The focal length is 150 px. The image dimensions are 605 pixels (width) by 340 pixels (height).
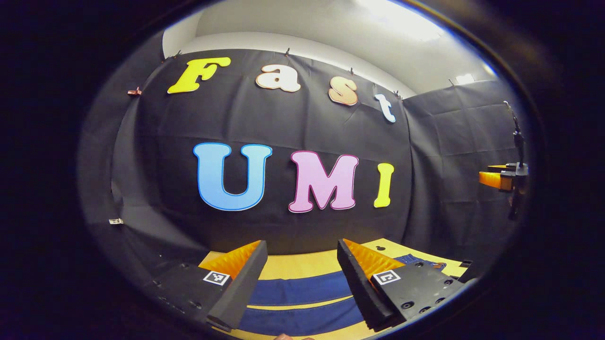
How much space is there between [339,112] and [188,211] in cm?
92.0

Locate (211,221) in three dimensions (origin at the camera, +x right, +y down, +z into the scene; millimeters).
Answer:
(-393, 244, 549)

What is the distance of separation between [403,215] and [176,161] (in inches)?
55.05

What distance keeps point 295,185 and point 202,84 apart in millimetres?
754

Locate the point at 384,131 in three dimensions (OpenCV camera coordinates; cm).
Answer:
(51.5, -29.3, 79.9)

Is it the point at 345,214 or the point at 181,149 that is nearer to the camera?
the point at 181,149

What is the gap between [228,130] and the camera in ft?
1.858

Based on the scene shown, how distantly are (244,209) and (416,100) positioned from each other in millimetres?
1476

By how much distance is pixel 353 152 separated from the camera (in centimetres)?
73.2

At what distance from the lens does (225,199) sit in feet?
1.832

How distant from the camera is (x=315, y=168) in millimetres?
671

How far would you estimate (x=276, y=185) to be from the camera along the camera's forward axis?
630mm

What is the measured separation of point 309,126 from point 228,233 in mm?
673

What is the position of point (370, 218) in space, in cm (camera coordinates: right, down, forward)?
(40.1, 29.9, 77.4)

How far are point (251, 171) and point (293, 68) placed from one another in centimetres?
67.4

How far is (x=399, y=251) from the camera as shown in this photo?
0.658 m

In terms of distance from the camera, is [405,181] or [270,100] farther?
[405,181]

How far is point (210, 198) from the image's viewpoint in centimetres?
54.1

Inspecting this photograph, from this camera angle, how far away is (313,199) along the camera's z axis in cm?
67.8

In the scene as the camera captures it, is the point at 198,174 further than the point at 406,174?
No

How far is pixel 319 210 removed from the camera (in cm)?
68.4
